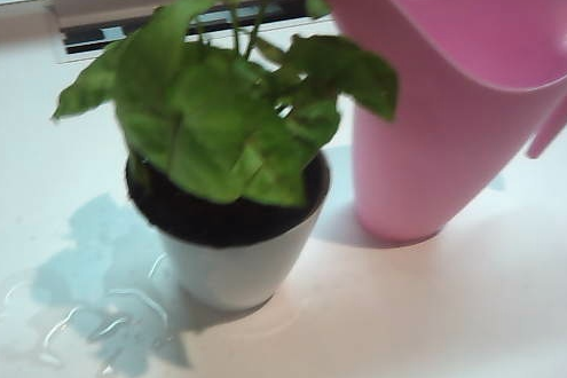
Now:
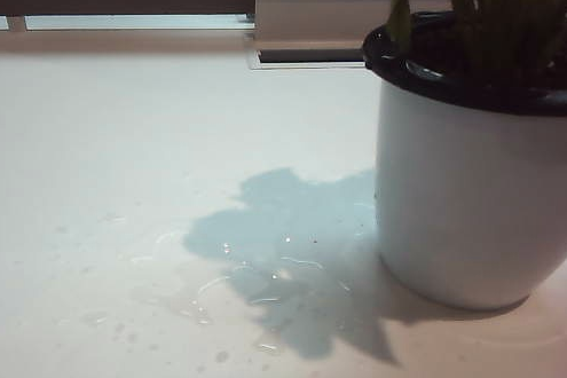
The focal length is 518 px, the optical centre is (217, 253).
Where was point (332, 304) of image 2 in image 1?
[148, 327]
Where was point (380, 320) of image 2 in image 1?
[180, 333]
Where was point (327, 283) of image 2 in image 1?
[143, 309]
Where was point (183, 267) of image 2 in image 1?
[35, 319]
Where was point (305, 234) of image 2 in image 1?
[124, 264]
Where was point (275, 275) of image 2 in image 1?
[105, 310]
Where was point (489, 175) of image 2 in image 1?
[217, 265]
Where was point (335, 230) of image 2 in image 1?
[146, 256]
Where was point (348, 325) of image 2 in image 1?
[159, 344]
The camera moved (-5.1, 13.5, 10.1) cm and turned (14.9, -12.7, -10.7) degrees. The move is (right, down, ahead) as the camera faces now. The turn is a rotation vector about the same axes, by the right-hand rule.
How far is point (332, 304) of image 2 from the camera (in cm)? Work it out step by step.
In image 1: (148, 327)
Lens distortion: small
Without the rotation = (148, 327) rotated by (-14.9, 12.7, 10.7) degrees = (236, 467)
Disparity in y = 467 - 304 = 163 px
Pixels from centre = 467 - 253 = 214 px
Depth = (focal length * move down - pixels from centre * move ahead) / disparity = (518 * 13.5 - 214 * 10.1) / 163 = (6993 - 2161.4) / 163 = 4831.6 / 163 = 29.6 cm
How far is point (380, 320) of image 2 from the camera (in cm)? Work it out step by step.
In image 1: (180, 333)
Lens distortion: small
Without the rotation = (180, 333) rotated by (-14.9, 12.7, 10.7) degrees = (268, 483)
Disparity in y = 483 - 320 = 163 px
Pixels from centre = 483 - 253 = 230 px
Depth = (focal length * move down - pixels from centre * move ahead) / disparity = (518 * 13.5 - 230 * 10.1) / 163 = (6993 - 2323) / 163 = 4670 / 163 = 28.7 cm
